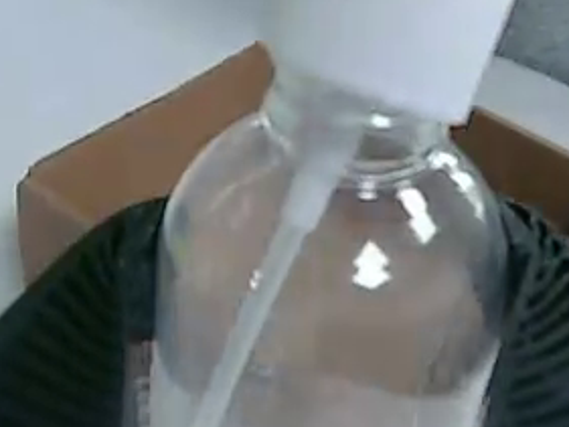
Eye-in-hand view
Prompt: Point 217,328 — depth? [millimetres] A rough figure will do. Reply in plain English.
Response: Roughly 114 millimeters from the viewpoint.

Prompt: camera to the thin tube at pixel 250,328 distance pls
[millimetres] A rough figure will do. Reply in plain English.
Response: The thin tube at pixel 250,328 sits about 111 millimeters away.

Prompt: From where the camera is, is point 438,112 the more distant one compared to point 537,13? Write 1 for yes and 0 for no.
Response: 0

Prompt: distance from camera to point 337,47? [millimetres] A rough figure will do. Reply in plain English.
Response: 94 millimeters from the camera.

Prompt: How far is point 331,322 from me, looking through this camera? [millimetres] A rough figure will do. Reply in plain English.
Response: Roughly 109 millimeters from the viewpoint.

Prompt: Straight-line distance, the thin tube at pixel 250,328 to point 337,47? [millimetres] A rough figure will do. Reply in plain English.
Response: Straight line: 36 millimeters.

